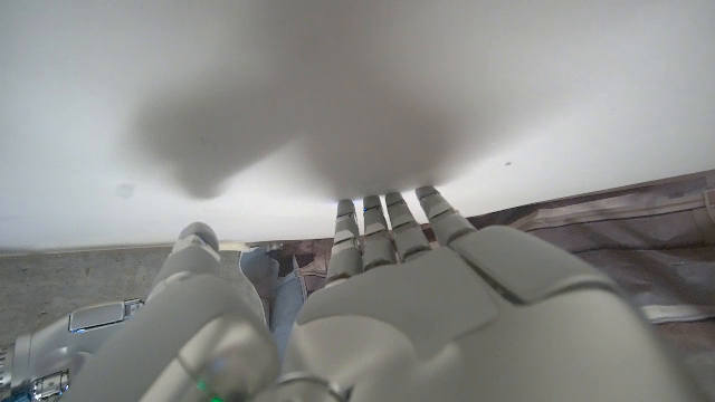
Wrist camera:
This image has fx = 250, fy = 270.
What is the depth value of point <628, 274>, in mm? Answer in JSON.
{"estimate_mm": 402}
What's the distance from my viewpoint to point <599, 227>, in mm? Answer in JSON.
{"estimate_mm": 439}
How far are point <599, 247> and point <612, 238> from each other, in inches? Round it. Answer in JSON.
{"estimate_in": 1}
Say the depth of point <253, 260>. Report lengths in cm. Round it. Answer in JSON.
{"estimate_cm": 100}
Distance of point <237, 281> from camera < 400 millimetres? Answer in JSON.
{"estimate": false}
